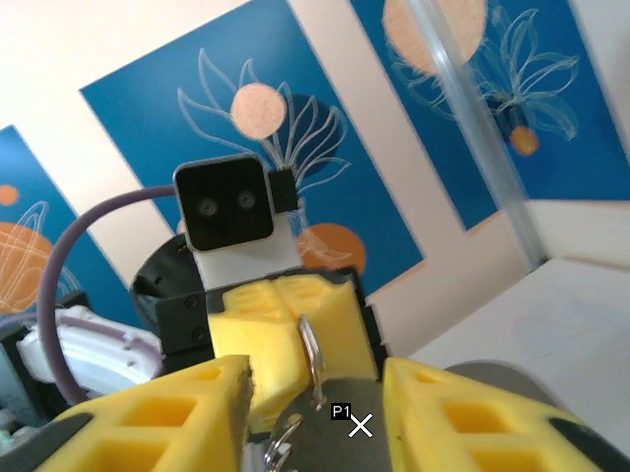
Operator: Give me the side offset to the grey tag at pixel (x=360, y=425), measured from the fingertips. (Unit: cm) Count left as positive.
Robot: -1.0
